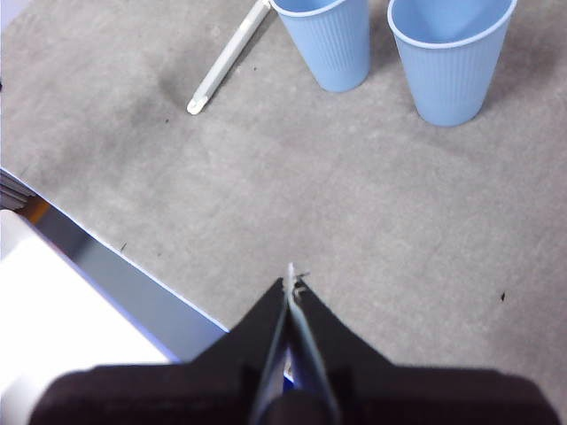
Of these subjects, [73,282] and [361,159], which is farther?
[73,282]

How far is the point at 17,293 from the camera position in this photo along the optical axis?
455mm

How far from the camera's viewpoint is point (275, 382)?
100mm

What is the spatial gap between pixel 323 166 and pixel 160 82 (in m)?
0.27

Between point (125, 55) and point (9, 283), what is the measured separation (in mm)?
331

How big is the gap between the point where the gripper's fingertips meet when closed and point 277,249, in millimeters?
224

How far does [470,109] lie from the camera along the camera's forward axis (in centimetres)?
32.4

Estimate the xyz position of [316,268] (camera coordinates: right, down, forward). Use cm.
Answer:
(2.2, 4.9, 33.8)

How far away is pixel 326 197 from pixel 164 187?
7.27 inches

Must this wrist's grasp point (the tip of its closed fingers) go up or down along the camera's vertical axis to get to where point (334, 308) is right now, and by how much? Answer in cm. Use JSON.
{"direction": "down", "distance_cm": 5.2}

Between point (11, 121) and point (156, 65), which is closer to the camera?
point (156, 65)

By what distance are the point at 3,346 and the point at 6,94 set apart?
1.336ft

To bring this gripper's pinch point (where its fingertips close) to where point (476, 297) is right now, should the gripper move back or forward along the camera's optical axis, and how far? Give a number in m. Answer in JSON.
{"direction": "forward", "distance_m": 0.155}

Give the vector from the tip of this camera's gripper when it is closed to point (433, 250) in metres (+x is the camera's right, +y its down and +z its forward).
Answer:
(0.112, 0.005, 0.179)

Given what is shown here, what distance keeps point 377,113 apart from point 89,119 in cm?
37.7

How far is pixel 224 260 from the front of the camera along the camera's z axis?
0.37 meters

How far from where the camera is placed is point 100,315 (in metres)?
0.41

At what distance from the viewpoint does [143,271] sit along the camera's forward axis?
1.301 feet

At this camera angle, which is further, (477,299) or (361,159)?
(361,159)

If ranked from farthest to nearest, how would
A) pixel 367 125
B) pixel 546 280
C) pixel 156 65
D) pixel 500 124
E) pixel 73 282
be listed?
pixel 156 65 > pixel 73 282 > pixel 367 125 > pixel 500 124 > pixel 546 280

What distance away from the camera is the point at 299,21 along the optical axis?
32.5 centimetres

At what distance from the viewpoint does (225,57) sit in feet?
1.54

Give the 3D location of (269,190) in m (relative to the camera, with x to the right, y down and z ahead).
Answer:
(-0.020, -0.020, 0.387)

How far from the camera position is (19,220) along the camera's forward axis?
1.673 feet

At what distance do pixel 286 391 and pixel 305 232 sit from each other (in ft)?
0.94

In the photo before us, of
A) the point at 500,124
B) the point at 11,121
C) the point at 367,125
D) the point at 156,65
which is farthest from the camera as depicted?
the point at 11,121

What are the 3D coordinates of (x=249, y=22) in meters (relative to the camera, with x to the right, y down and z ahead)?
(-0.049, -0.225, 0.478)
